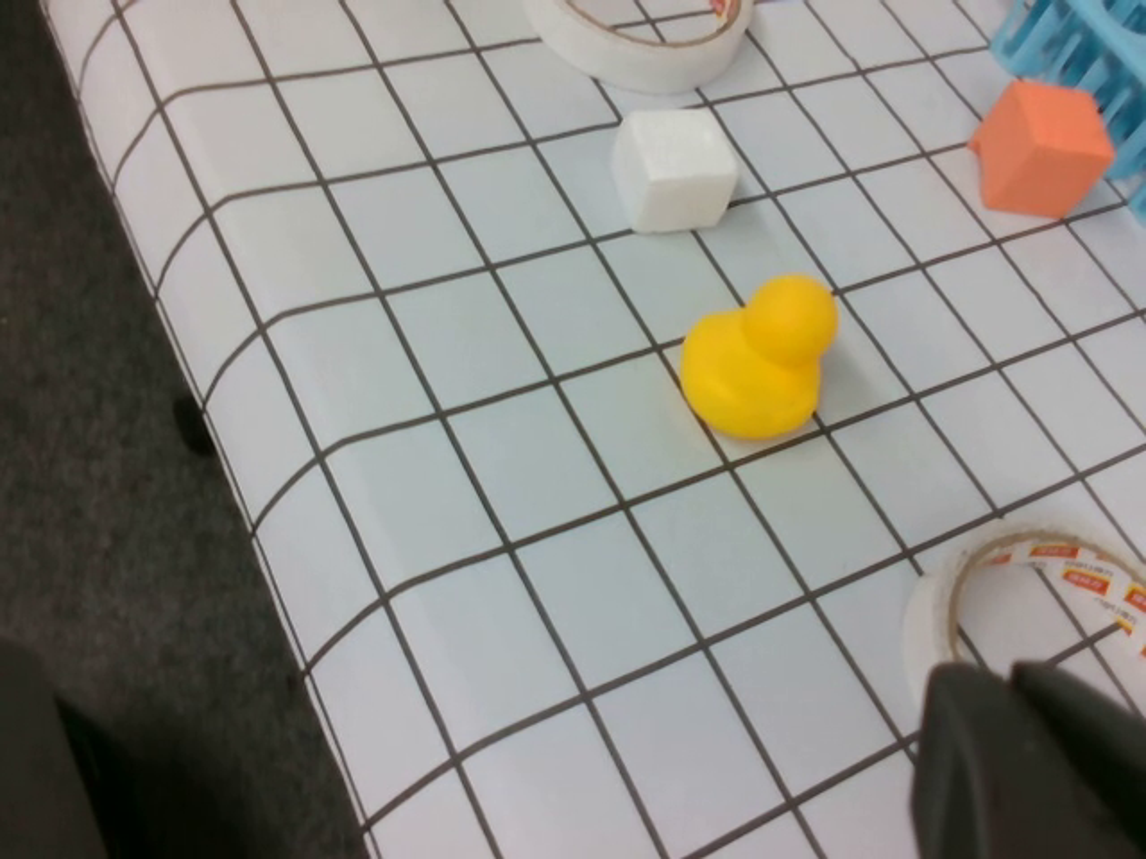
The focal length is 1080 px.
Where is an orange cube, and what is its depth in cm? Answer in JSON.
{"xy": [1039, 144], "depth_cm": 43.5}
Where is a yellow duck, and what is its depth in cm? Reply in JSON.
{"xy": [761, 358], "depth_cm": 35.4}
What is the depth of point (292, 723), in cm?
92.5
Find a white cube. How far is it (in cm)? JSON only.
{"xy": [670, 169], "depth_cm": 39.2}
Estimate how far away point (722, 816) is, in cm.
30.3
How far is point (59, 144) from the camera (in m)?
1.167
